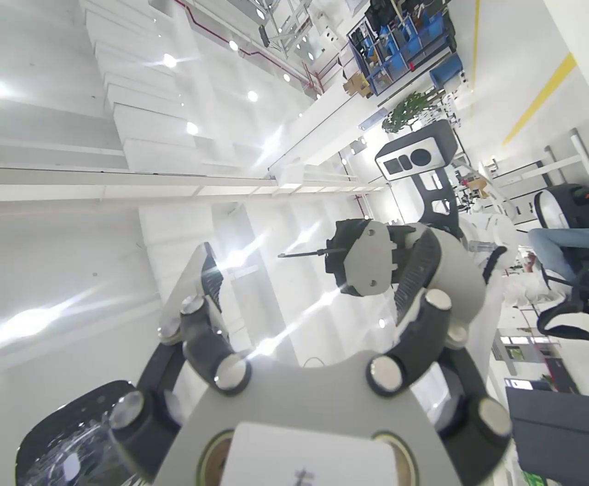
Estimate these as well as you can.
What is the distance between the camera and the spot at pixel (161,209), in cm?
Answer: 411 cm.
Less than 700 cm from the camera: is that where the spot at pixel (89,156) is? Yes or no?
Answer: Yes.
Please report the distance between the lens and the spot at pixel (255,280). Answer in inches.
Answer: 201 in.
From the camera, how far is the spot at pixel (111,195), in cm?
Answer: 344 cm.
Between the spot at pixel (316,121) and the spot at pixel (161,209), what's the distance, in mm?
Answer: 4359 mm.
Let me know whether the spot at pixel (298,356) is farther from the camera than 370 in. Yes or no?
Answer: No.
